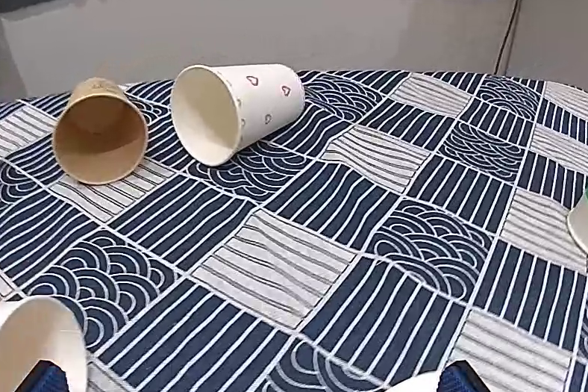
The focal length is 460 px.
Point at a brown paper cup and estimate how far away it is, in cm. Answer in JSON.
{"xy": [100, 139], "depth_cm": 34.9}
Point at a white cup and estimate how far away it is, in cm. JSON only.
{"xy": [224, 108], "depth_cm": 32.7}
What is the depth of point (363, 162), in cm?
35.3
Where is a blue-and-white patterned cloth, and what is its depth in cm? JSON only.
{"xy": [390, 237], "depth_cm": 28.9}
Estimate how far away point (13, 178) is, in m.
0.34
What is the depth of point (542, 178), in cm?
34.1
